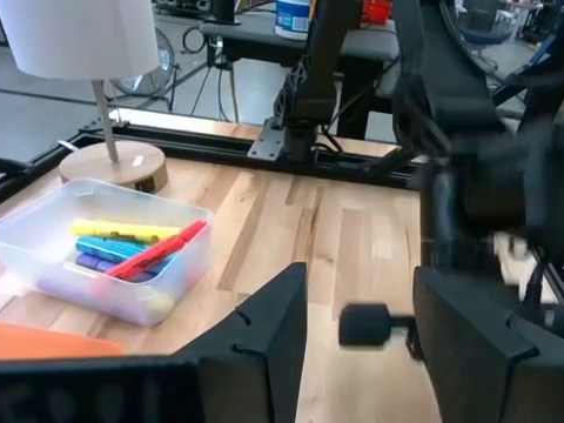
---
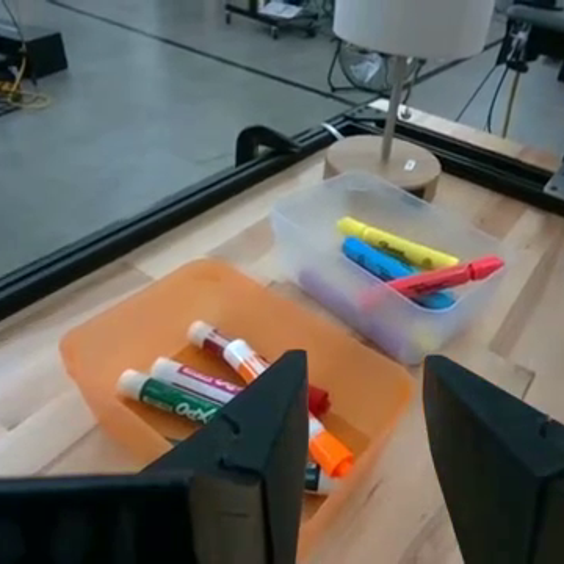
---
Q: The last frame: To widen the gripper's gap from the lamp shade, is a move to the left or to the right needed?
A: Left.
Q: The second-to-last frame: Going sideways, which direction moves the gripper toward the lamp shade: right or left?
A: Left.
